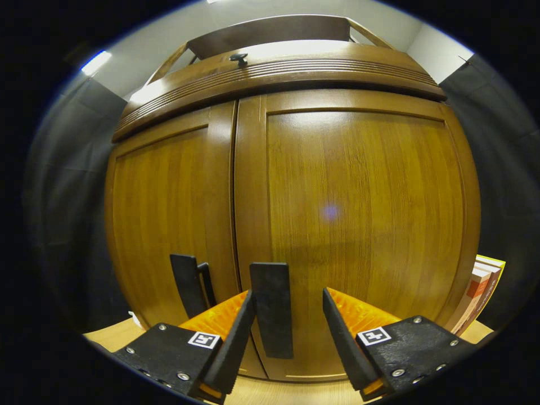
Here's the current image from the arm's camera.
Check: point column 255, row 212 nearer than 340 mm to camera?
Answer:
yes
am i right that point column 364, row 273 is further from camera than point column 241, row 94
Answer:
no
how far away is point column 369, row 211 from the camera in this shot
Measure in mm.
Answer:
145
Is point column 315, row 311 less than 100 mm out from the lens?
Answer:
no
Give an estimate of the distance between point column 188, row 254 and point column 369, row 211. Measure in mm.
Answer:
200
Any idea how far point column 241, row 94 is from point column 315, row 311? Measure in mm.
Answer:
285
